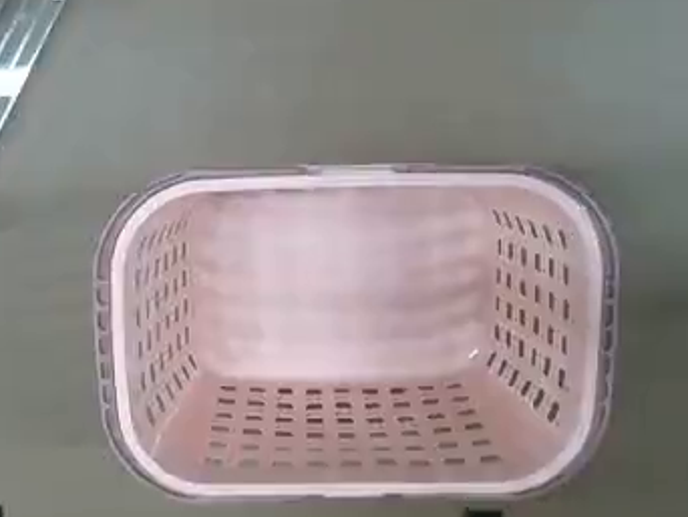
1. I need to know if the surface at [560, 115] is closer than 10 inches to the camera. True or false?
False
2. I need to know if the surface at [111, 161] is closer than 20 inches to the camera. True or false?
False
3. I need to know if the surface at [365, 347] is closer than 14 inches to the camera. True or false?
False
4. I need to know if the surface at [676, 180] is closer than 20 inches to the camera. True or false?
False
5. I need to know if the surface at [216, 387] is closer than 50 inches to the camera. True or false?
True
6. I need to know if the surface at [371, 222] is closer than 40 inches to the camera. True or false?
True
